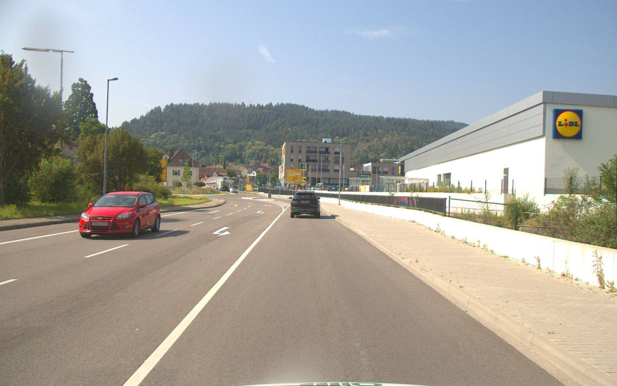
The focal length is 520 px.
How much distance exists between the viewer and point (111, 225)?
1702 centimetres

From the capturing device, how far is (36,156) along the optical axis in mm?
29015

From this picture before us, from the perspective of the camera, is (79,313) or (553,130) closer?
(79,313)

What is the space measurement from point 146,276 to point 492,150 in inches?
1691

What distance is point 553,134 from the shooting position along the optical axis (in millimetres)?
36112

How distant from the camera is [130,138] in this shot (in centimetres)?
4110

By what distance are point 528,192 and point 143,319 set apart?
3735cm

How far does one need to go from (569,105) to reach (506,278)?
31.4m

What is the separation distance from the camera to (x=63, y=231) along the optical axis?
67.2ft

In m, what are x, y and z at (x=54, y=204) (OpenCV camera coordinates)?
(-16.98, 0.91, 33.95)

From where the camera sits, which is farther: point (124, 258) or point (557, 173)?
point (557, 173)

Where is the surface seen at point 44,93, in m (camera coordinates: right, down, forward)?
(-14.41, -4.93, 27.78)

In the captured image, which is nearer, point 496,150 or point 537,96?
point 537,96

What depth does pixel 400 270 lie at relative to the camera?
10.9m

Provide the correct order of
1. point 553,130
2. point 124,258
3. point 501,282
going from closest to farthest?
1. point 501,282
2. point 124,258
3. point 553,130

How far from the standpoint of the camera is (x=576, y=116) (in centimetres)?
3594

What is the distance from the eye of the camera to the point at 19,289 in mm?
8167

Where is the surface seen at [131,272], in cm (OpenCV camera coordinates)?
(-348, 152, 993)

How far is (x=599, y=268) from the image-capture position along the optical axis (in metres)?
8.49

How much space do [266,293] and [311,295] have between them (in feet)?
2.39

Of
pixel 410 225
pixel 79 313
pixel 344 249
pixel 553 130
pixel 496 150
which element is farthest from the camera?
pixel 496 150

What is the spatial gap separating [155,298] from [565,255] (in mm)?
7284

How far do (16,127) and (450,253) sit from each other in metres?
22.9
